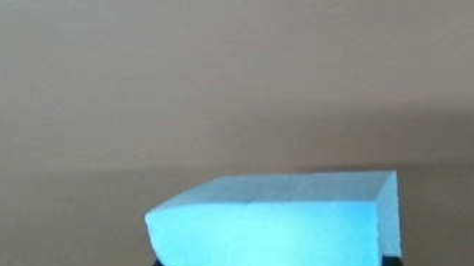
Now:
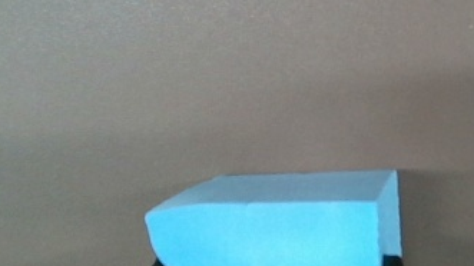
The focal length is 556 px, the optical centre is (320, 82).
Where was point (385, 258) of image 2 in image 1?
on the gripper
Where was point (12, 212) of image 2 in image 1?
out of view
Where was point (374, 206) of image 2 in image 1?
moved
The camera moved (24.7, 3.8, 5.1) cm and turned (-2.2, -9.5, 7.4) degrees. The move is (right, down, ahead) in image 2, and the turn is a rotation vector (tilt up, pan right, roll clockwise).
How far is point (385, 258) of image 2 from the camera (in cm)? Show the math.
Match in image 1: it moves with the camera, so can't triangulate
Depth by eye ≈ 14.8 cm
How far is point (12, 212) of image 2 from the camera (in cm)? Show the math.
Match in image 1: out of view, so can't triangulate
Depth by eye ≈ 20.9 cm
